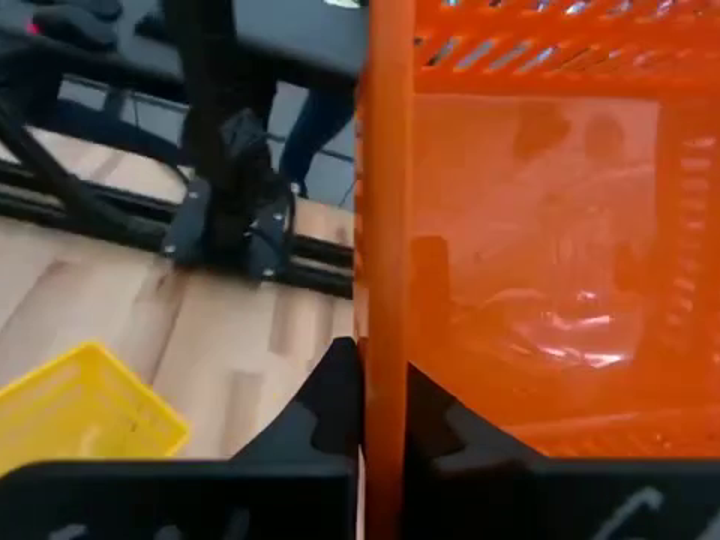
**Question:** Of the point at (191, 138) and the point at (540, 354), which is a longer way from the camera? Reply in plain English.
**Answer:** From the camera's viewpoint, the farther of the point at (191, 138) and the point at (540, 354) is the point at (191, 138).

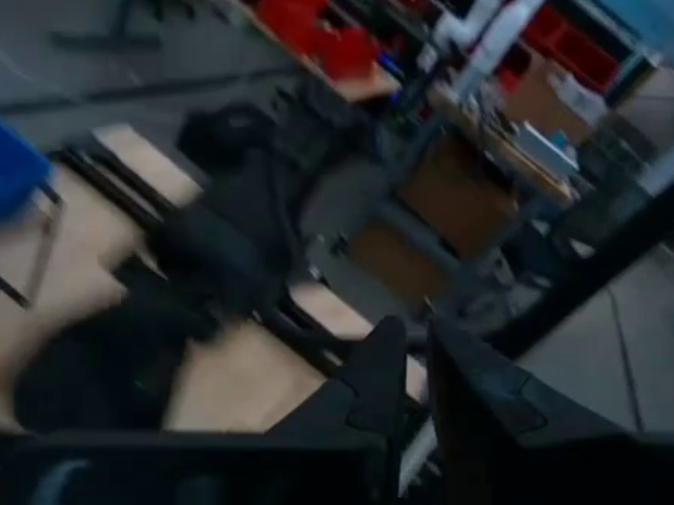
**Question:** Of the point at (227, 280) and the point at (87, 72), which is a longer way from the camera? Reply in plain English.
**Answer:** From the camera's viewpoint, the farther of the point at (227, 280) and the point at (87, 72) is the point at (87, 72).

